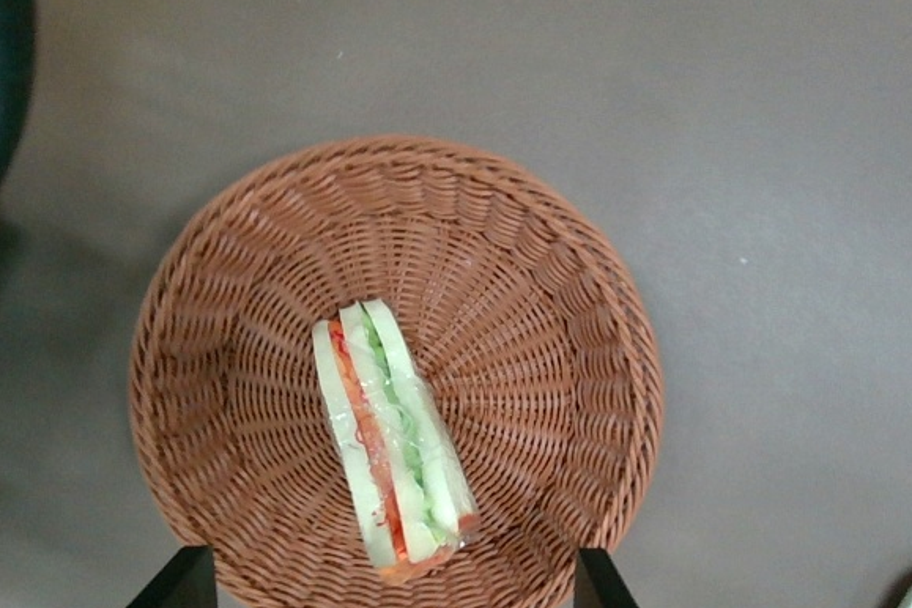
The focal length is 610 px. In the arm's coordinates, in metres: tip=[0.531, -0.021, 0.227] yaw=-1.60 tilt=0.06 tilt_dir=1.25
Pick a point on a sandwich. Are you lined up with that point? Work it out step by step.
Sandwich: at (415, 506)
Spot straight below the gripper: (433, 427)
Gap right in the picture ≈ -0.007 m
Gap up in the picture ≈ -0.030 m
Picture right, in the arm's axes = (cos(yaw), sin(yaw)) = (cos(-1.60), sin(-1.60)) = (-0.029, -1.000)
Picture up, in the arm's axes = (-sin(yaw), cos(yaw)) = (1.000, -0.029)
Move = gap right × picture right + gap up × picture up = -0.007 × (-0.029, -1.000) + (-0.030) × (1.000, -0.029) = (-0.030, 0.008) m
Goal = tip + move = (0.531, -0.021) + (-0.030, 0.008) = (0.501, -0.013) m
Length of the move = √((-0.030)² + 0.008²) = 0.031 m
Lined up (within 0.02 m)? 0.031 ≥ 0.02, so no
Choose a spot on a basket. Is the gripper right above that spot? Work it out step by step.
Basket: at (512, 298)
Spot straight below the gripper: (433, 427)
Gap right in the picture ≈ 0.042 m
Gap up in the picture ≈ 0.058 m
Picture right, in the arm's axes = (cos(yaw), sin(yaw)) = (cos(-1.60), sin(-1.60)) = (-0.029, -1.000)
Picture up, in the arm's axes = (-sin(yaw), cos(yaw)) = (1.000, -0.029)
Move = gap right × picture right + gap up × picture up = 0.042 × (-0.029, -1.000) + 0.058 × (1.000, -0.029) = (0.057, -0.044) m
Goal = tip + move = (0.531, -0.021) + (0.057, -0.044) = (0.588, -0.065) m
Length of the move = √(0.057² + (-0.044)²) = 0.072 m
Lined up (within 0.02 m)? 0.072 ≥ 0.02, so no
